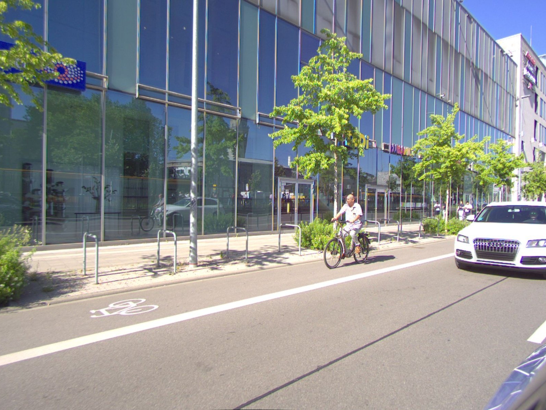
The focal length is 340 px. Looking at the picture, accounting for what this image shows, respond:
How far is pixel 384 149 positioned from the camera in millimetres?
20863

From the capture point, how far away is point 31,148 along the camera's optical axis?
8556mm

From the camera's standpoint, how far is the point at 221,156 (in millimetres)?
16383

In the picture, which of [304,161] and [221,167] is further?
[221,167]

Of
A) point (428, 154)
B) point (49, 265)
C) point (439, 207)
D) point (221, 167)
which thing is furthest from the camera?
point (439, 207)

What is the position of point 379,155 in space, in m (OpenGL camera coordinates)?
(6.29, 2.81, -20.47)

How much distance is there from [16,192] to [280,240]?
27.2 ft

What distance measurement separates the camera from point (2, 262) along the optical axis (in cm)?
484

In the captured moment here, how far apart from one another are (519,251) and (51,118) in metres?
11.7

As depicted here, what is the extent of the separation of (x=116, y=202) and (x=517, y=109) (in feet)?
148

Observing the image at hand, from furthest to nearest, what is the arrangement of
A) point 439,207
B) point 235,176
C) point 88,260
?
point 439,207, point 235,176, point 88,260

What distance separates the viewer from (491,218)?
9.82 meters

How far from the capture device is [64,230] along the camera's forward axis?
29.9 feet

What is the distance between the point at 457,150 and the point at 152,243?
14.0 meters

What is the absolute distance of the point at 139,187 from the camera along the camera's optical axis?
1255 inches

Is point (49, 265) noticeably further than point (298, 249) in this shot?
No

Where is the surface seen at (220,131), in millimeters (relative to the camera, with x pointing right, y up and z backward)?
(-2367, 3221, -15211)

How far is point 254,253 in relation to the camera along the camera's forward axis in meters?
9.94

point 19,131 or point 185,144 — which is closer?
point 19,131

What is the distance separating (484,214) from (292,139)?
573cm

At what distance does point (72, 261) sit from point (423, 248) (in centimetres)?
1072

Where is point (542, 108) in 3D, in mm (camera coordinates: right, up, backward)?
(37119, 12771, -48907)

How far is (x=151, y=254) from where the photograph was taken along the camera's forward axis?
9.03 metres
